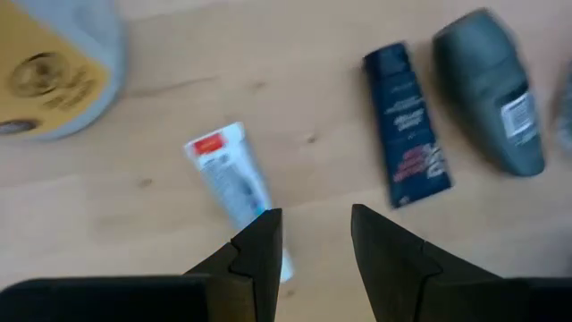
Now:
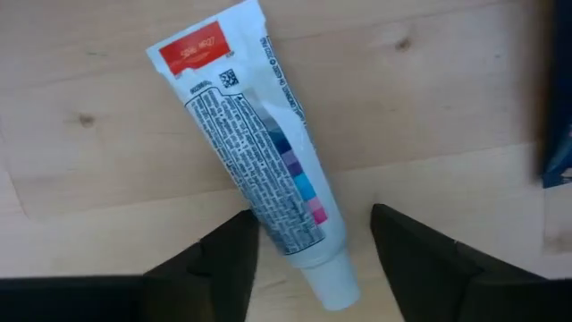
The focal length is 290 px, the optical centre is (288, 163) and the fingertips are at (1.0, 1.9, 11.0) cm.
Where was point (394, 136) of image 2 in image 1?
[309, 186]
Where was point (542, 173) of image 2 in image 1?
[392, 201]
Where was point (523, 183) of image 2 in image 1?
[384, 208]
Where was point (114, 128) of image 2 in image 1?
[160, 186]
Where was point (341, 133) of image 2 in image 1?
[281, 186]
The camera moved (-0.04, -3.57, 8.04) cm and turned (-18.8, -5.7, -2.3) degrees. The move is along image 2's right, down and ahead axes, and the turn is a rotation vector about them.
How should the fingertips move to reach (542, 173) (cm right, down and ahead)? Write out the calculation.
Same point in image 1: (392, 201)
Lens distortion: small
Corrected for the turn = (392, 201) rotated by (18.8, 5.7, 2.3) degrees = (427, 109)
Shift in x = 427 - 542 = -115 px
Pixels from centre = 427 - 288 = 139 px
Depth = (focal length * move right - pixels from centre * move ahead) / shift = (290 * (-0.04) - 139 * 8.04) / (-115) = (-11.6 - 1117.56) / (-115) = -1129.16 / (-115) = 9.8 cm
Right of the camera = (x - centre x) * depth / focal length = (542 - 288) * 9.8 / 290 = 8.6 cm
Down from the camera = (y - centre y) * depth / focal length = (173 - 163) * 9.8 / 290 = 0.3 cm
From the fingertips = (right, down, depth) - fingertips = (8.6, 0.3, 9.8) - (1.0, 1.9, 11.0) = (7.6, -1.6, -1.2) cm
Is that point where the fingertips would close? no
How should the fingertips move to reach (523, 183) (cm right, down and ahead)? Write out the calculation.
Same point in image 1: (384, 208)
Lens distortion: small
Corrected for the turn = (384, 208) rotated by (18.8, 5.7, 2.3) degrees = (418, 116)
Shift in x = 418 - 523 = -105 px
Pixels from centre = 418 - 288 = 130 px
Depth = (focal length * move right - pixels from centre * move ahead) / shift = (290 * (-0.04) - 130 * 8.04) / (-105) = (-11.6 - 1045.2) / (-105) = -1056.8 / (-105) = 10.1 cm
Right of the camera = (x - centre x) * depth / focal length = (523 - 288) * 10.1 / 290 = 8.2 cm
Down from the camera = (y - centre y) * depth / focal length = (183 - 163) * 10.1 / 290 = 0.7 cm
From the fingertips = (right, down, depth) - fingertips = (8.2, 0.7, 10.1) - (1.0, 1.9, 11.0) = (7.2, -1.2, -0.9) cm
Is that point where the fingertips would close? no
